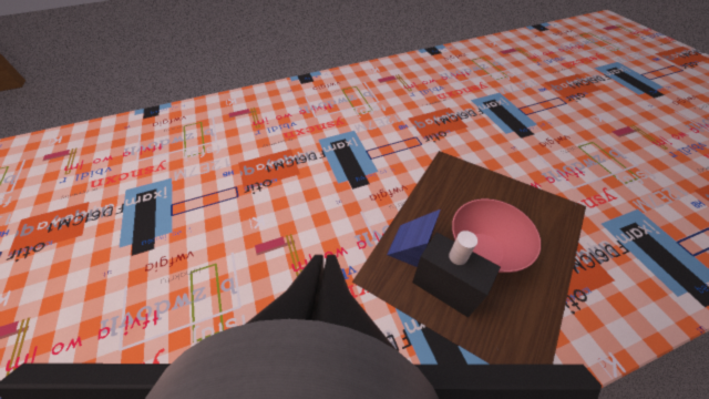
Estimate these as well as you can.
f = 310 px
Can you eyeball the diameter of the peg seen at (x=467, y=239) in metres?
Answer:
0.017m
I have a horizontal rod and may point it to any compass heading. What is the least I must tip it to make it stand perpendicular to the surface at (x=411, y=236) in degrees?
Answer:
35°
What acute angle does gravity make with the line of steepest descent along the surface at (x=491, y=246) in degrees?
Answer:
90°
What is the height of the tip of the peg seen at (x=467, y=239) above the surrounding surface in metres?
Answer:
0.033m
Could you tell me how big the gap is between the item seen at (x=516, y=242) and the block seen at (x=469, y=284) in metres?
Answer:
0.005m
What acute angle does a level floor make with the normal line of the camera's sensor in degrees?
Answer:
52°
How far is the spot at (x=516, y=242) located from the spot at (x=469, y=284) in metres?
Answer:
0.119m
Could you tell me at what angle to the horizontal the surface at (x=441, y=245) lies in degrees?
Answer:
0°
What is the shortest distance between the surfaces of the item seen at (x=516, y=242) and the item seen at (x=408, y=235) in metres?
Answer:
0.017m
